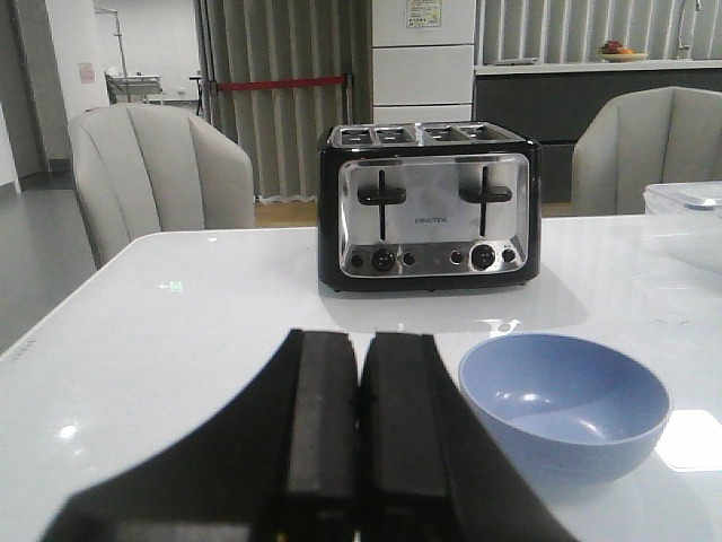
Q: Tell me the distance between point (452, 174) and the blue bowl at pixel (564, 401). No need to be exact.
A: about 0.28 m
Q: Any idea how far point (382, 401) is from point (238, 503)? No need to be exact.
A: about 0.03 m
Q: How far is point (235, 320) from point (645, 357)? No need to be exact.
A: about 0.41 m
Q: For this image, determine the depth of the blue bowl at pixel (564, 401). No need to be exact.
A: about 0.43 m
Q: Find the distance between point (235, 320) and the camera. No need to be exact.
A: about 0.61 m
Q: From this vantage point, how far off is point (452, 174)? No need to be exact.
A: about 0.62 m
